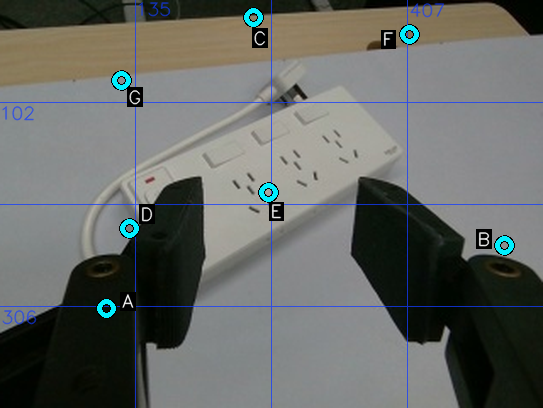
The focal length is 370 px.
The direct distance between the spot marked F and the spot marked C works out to 204 millimeters.
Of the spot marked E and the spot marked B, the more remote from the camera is the spot marked B.
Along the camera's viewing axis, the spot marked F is 479 millimeters out.
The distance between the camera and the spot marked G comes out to 318 millimeters.
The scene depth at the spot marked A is 61 millimeters.
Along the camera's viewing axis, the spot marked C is 433 millimeters out.
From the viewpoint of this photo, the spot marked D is 255 millimeters away.
